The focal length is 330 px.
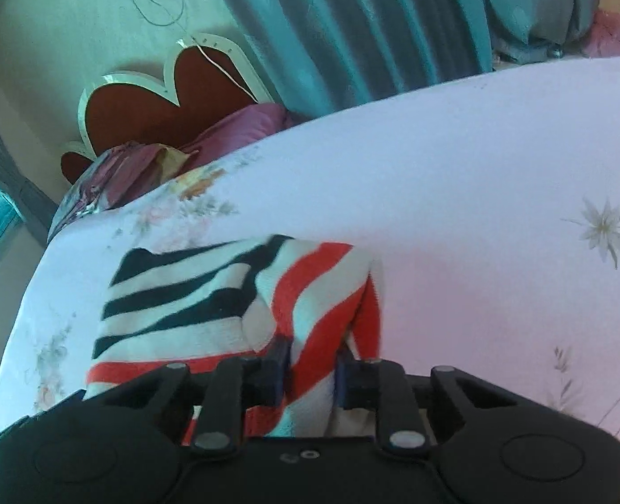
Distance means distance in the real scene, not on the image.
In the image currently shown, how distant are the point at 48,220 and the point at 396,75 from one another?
1.929 metres

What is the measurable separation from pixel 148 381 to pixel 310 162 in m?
0.253

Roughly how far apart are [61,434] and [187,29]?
152.4 centimetres

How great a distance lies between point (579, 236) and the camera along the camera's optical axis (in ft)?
0.456

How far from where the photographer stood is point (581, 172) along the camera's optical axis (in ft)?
0.525

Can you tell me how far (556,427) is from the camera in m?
0.049

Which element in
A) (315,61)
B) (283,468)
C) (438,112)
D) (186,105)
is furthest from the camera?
(186,105)

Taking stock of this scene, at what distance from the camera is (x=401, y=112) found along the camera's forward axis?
0.951 feet

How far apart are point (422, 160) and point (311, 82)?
3.853 feet

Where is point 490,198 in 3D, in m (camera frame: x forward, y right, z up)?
(0.182, 0.111, 0.034)

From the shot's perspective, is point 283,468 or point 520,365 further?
point 520,365

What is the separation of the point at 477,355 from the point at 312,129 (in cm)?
28.7

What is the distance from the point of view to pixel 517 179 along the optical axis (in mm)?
181

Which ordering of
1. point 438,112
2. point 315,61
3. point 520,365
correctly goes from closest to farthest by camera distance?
point 520,365, point 438,112, point 315,61

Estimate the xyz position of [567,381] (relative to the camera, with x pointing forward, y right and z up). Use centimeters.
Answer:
(10.3, 11.2, -5.4)

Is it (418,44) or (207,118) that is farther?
(207,118)

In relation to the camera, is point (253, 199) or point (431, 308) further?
point (253, 199)

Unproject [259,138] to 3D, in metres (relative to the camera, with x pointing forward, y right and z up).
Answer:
(1.171, -0.188, 0.422)

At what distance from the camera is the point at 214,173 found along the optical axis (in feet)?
1.237

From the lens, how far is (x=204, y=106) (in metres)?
1.349

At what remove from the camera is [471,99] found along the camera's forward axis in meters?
0.259

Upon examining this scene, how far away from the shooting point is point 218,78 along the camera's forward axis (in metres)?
1.253

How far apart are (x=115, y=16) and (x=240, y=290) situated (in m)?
1.649
